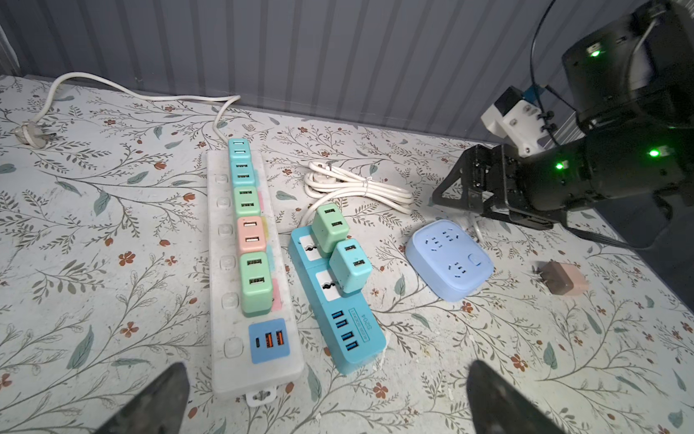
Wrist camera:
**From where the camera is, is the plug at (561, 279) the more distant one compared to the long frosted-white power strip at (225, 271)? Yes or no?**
Yes.

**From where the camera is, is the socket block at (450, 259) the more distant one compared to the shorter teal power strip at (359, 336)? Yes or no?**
Yes.

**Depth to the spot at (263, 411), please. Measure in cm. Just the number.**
24.4

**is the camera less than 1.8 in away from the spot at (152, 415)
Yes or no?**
No.

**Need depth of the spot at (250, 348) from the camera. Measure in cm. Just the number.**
24.5

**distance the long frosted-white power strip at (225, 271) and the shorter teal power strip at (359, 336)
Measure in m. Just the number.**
0.151

